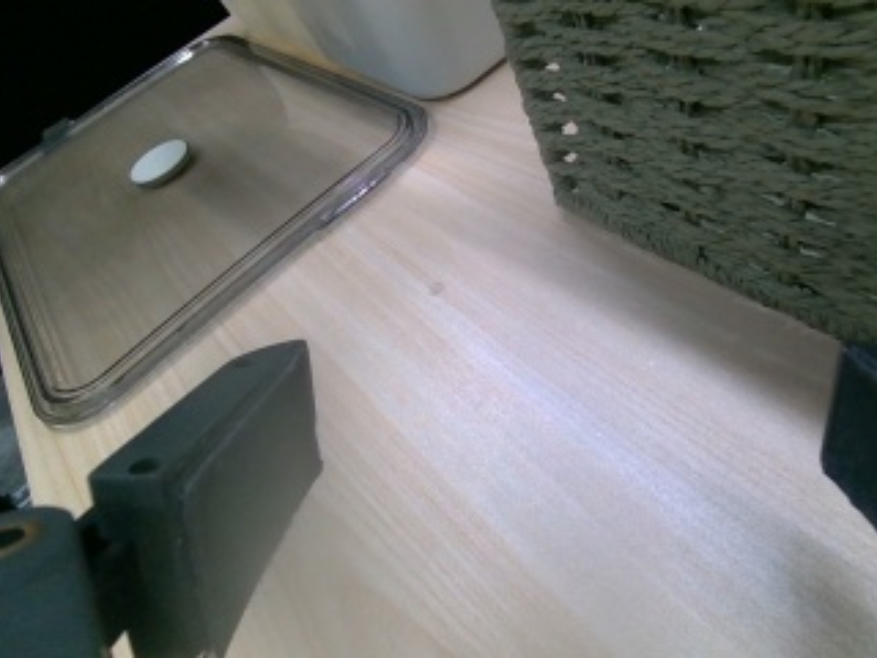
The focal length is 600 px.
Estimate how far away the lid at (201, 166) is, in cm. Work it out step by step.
Physical size: about 20.6 cm
Edges: (8, 325), (319, 70)
Size in pixels = sqrt((319 - 8)^2 + (325 - 70)^2) = 402 px
Distance from the camera = focal length * physical size / size in pixels = 600 * 20.6 / 402 = 30.7 cm
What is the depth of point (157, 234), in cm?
29.3
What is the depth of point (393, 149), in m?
0.268
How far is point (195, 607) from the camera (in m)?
0.063
